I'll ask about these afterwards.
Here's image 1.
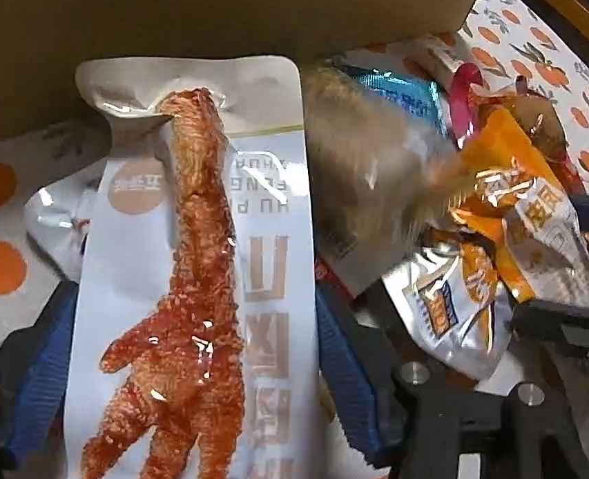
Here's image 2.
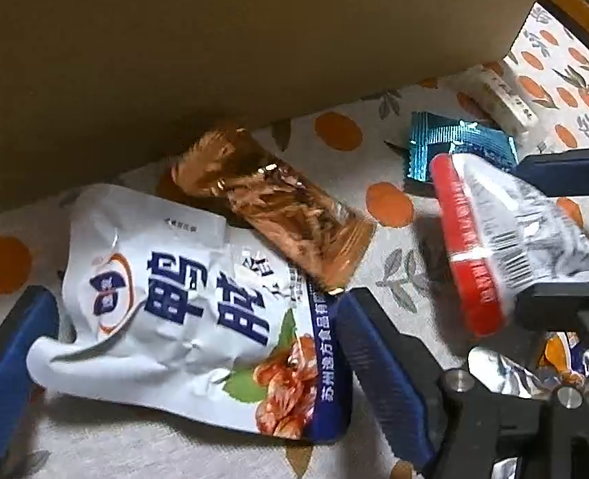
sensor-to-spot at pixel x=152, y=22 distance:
9.2 cm
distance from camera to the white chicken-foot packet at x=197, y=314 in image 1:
9.9 cm
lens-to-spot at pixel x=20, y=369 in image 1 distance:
7.0 cm
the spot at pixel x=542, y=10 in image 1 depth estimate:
114.7 cm
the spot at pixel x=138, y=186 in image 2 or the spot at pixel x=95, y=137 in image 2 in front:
the spot at pixel x=95, y=137 in image 2
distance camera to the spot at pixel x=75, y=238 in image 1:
11.7 cm
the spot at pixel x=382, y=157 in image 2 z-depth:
17.0 cm
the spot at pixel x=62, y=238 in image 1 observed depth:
11.7 cm
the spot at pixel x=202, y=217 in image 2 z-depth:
11.8 cm
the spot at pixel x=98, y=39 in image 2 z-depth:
8.7 cm
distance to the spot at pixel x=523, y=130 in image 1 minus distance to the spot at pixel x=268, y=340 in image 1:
7.3 cm
